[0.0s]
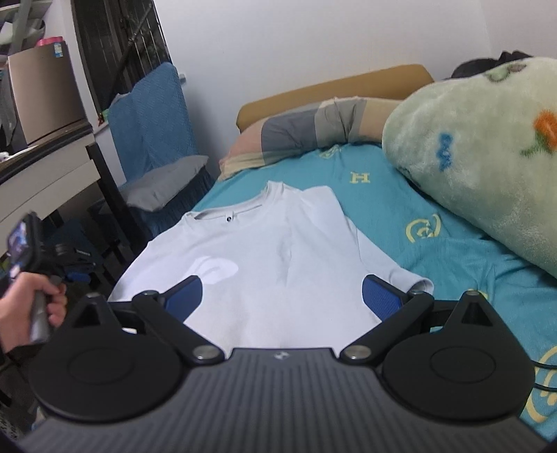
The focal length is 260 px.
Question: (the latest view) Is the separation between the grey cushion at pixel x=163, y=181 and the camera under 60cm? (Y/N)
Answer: N

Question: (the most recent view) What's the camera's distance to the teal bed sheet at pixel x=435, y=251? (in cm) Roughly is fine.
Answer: ~26cm

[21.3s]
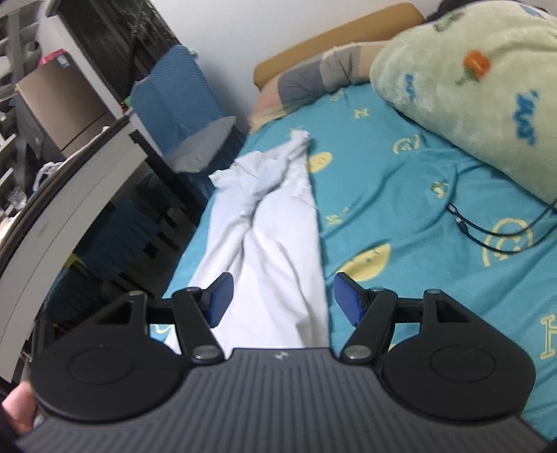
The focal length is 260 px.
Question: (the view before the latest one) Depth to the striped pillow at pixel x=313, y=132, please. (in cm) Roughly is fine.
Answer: ~65cm

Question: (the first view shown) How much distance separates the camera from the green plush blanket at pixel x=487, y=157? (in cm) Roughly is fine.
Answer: ~21cm

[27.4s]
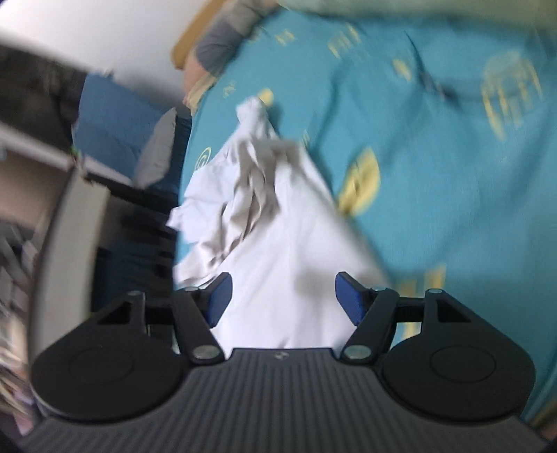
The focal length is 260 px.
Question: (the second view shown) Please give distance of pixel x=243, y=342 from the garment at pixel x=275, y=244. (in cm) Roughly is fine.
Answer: ~15cm

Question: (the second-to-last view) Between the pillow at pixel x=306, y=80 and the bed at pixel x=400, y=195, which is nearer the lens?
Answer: the bed

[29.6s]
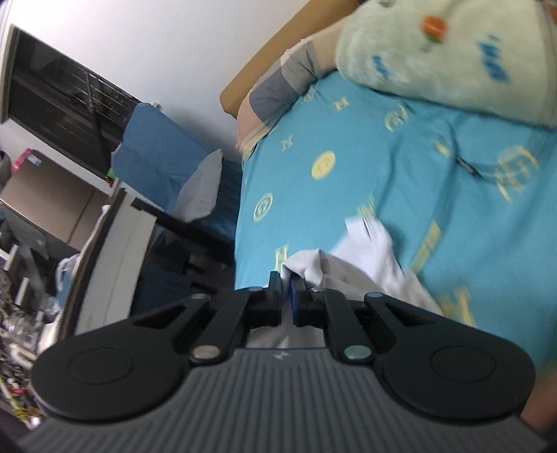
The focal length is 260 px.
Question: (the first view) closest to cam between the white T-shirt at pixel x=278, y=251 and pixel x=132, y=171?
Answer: the white T-shirt at pixel x=278, y=251

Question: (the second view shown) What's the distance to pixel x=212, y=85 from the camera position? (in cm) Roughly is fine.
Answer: ~130cm

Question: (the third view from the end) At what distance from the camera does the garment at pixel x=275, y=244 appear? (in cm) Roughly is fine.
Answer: ~38cm

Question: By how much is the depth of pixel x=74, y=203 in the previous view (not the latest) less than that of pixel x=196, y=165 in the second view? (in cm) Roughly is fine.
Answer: 34cm

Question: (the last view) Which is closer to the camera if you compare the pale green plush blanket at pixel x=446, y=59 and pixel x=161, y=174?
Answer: the pale green plush blanket at pixel x=446, y=59

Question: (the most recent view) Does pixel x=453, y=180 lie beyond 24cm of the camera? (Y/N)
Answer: Y

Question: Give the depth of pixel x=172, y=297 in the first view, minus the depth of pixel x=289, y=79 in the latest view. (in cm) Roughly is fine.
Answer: -65cm

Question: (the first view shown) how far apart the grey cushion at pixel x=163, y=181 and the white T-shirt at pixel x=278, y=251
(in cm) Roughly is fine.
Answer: ~77cm

